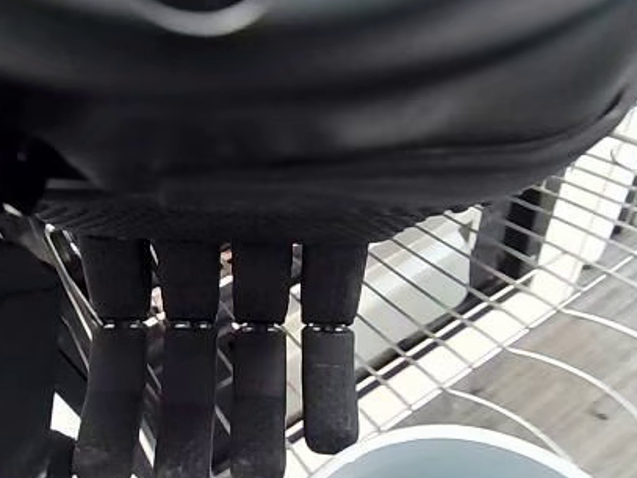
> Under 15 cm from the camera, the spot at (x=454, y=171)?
Yep
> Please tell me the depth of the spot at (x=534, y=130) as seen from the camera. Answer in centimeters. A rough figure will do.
7 cm
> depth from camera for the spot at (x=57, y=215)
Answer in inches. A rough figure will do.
3 in
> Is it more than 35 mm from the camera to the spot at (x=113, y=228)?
Yep
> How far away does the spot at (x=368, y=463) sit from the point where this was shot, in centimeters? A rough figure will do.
12 cm
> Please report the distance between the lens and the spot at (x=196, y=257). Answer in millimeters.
128 mm
